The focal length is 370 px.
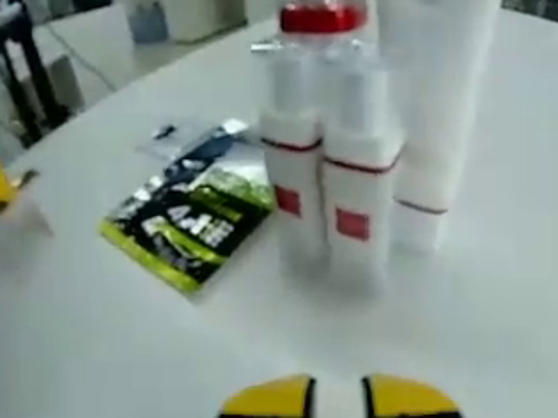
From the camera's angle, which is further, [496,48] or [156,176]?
[496,48]

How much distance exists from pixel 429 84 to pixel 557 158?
213mm

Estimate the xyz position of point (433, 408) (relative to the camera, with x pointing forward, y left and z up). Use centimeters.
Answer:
(8.1, -3.9, -5.3)

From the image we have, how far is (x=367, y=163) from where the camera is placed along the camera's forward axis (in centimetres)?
13.3

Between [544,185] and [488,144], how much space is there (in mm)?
68

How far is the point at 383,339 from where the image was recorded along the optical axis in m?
0.171

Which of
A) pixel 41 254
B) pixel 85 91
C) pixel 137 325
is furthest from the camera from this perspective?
pixel 85 91

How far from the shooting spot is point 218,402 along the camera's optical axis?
0.522 ft

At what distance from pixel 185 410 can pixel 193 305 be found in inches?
2.48

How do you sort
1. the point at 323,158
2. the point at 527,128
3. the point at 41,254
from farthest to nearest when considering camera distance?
the point at 527,128, the point at 41,254, the point at 323,158

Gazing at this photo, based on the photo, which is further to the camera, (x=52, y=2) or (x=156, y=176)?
(x=52, y=2)

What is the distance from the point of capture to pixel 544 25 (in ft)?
2.126

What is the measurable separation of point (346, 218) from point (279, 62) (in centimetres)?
7.1

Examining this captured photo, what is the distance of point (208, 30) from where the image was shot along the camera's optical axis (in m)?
3.281

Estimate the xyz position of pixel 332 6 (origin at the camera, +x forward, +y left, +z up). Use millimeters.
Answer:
(151, -21, 93)

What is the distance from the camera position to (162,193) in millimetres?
284

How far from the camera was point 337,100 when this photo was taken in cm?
13.0

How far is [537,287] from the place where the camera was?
172mm

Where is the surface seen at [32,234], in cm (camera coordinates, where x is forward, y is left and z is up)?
(28.1, 22.4, -2.2)

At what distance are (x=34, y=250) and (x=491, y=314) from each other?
1.096 feet

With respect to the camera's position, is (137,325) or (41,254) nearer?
(137,325)

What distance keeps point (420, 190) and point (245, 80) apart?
0.339 metres

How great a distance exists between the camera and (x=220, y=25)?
3.298 meters
